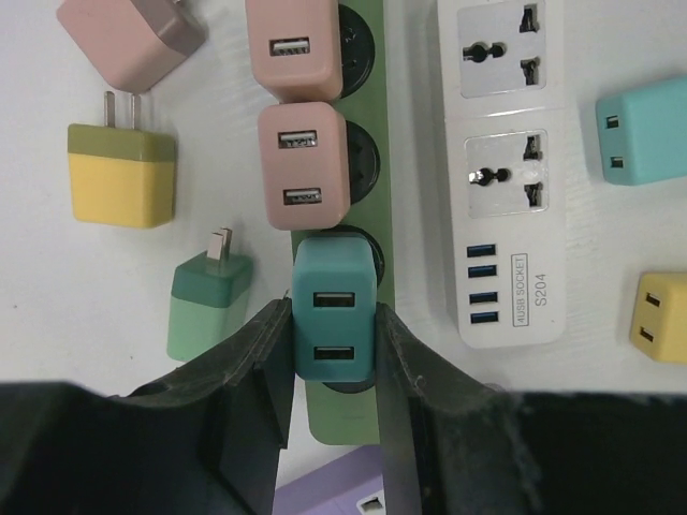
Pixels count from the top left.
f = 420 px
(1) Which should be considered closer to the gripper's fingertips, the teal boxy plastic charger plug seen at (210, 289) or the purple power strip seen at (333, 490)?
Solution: The teal boxy plastic charger plug
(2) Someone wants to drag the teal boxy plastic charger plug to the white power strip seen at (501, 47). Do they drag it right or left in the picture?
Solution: Right
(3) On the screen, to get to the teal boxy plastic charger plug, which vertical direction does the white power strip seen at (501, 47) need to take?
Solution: Down
